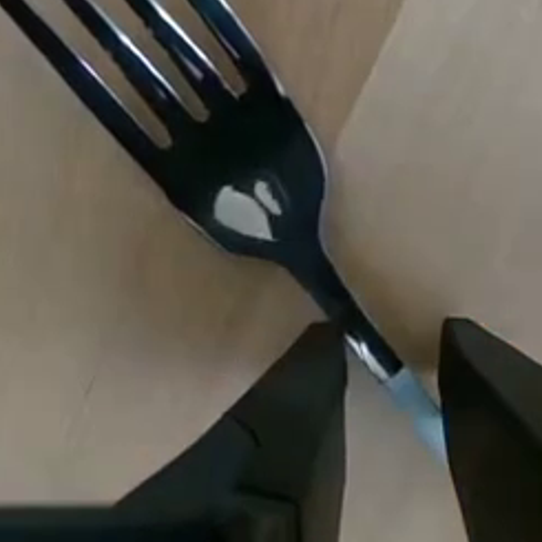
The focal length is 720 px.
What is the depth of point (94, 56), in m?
0.083
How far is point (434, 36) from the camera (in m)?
0.085
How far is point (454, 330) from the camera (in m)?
0.097
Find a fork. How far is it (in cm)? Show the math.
Location: (235, 173)
Opposite edges: (168, 197), (287, 96)
Size in the image = √((287 - 168)² + (197 - 96)²) = 156 px
Actual size ≈ 1.9 cm
Depth = focal length · actual size / size in the image = 720 · 1.9 / 156 = 8.8 cm
